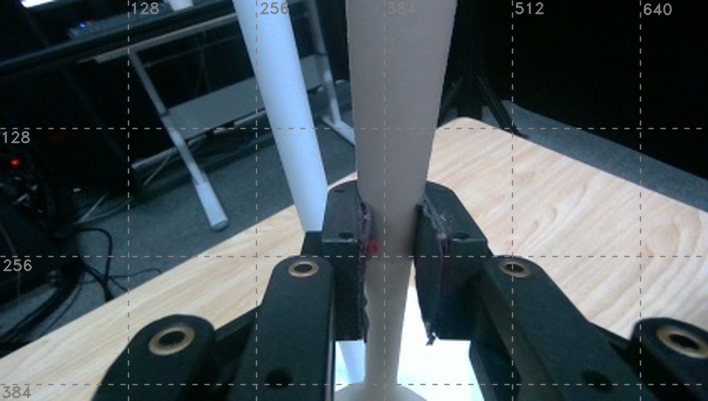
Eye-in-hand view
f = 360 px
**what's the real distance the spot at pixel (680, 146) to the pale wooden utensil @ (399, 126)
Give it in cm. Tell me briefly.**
Roughly 157.8 cm.

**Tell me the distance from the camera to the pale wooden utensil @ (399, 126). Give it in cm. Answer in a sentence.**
Its depth is about 7.4 cm.

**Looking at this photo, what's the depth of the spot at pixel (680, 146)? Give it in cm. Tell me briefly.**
About 120.7 cm.

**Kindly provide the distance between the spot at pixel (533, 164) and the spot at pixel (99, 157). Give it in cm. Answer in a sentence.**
I'd say 166.0 cm.

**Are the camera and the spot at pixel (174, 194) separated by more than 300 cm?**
No

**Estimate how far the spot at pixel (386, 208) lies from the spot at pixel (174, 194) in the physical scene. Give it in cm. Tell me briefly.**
About 183.0 cm apart.

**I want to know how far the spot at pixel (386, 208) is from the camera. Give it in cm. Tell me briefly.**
Roughly 8.7 cm from the viewpoint.

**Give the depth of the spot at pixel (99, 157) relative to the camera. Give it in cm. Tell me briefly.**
Roughly 150.9 cm from the viewpoint.

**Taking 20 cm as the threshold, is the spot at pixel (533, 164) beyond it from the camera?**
Yes

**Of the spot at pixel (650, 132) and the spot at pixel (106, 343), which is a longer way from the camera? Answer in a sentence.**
I think the spot at pixel (650, 132).

